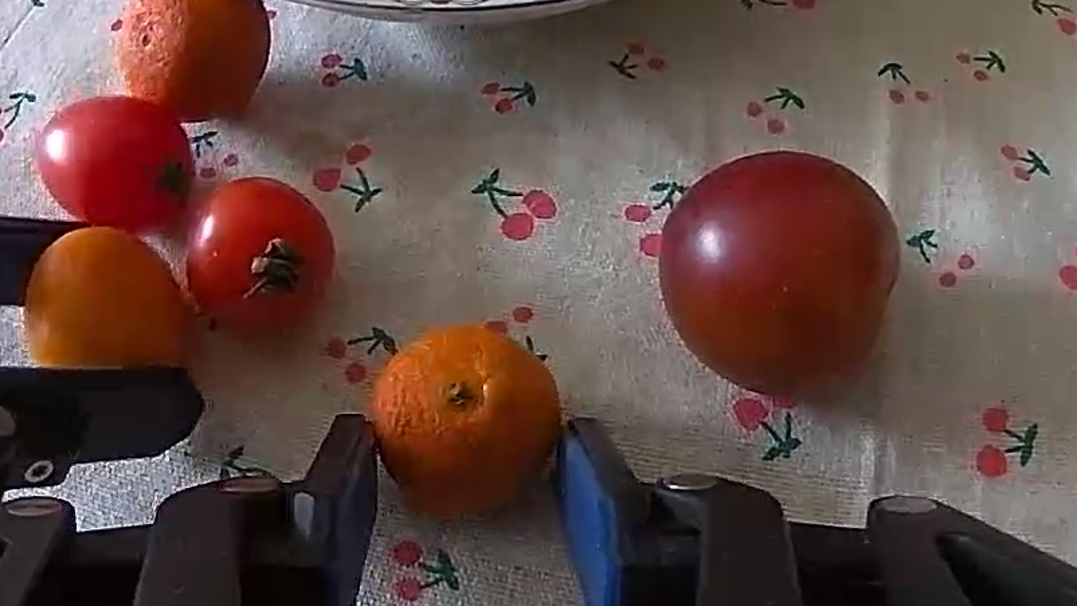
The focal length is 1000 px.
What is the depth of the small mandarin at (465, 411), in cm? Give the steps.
Physical span ≈ 2.9 cm
Edge pixels: (434, 328), (503, 509)
Apparent span = √((503 - 434)² + (509 - 328)²) = 194 px
Depth = focal length × physical span / apparent span = 1000 × 2.9 / 194 = 14.9 cm
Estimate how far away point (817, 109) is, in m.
0.213
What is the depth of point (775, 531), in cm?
8.7
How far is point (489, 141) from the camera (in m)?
0.215
